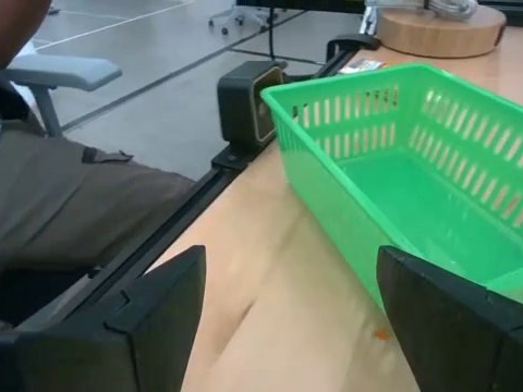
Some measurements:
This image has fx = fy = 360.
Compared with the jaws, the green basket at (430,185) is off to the right.
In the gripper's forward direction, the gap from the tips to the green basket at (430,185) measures 11.2 centimeters.
